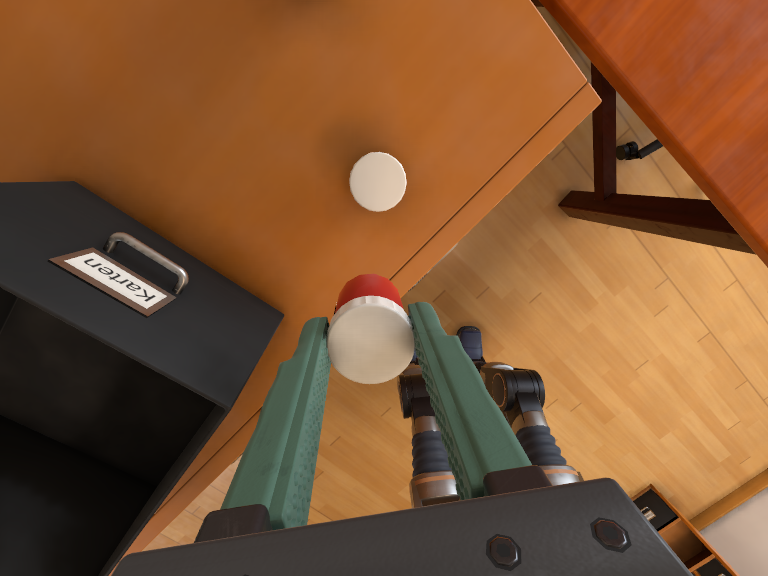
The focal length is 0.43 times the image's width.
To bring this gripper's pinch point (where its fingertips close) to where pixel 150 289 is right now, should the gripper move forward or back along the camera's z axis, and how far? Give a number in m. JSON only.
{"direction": "forward", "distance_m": 0.051}

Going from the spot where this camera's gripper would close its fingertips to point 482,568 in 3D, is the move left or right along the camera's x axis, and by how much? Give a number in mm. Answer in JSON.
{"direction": "right", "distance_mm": 20}

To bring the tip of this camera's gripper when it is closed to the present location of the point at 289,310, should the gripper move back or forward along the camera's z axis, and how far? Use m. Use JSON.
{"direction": "forward", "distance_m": 0.143}

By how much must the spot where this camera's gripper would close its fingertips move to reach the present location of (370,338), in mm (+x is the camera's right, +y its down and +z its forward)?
(1, 3, -21)

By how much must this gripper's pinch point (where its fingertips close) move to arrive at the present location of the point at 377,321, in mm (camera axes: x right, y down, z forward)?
(4, -4, -23)

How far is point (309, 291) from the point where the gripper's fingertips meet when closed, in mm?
151

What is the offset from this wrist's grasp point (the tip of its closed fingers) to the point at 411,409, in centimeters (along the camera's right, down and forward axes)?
(7.7, 29.2, 72.0)

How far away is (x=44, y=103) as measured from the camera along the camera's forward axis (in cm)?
25.1

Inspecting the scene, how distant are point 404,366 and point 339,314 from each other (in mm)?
37

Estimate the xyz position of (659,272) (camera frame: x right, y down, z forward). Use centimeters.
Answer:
(106.9, -6.0, 134.9)

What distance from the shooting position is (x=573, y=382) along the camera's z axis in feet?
4.869

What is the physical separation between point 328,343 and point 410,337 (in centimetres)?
3.5

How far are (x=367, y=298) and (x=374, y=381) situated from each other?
1.46 inches

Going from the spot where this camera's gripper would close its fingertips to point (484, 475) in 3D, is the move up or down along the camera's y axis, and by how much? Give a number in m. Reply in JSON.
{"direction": "down", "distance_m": 0.020}

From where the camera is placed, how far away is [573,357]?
1446mm

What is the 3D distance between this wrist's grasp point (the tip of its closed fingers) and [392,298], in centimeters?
1.8

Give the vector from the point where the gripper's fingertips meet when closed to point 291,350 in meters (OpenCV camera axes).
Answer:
(-0.079, 0.040, 0.155)

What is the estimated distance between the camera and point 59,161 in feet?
0.864

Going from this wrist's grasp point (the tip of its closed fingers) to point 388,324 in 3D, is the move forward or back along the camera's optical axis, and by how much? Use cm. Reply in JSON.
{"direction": "back", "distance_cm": 2.2}

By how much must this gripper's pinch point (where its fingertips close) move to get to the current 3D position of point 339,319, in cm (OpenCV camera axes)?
(-1.2, -0.5, -2.4)
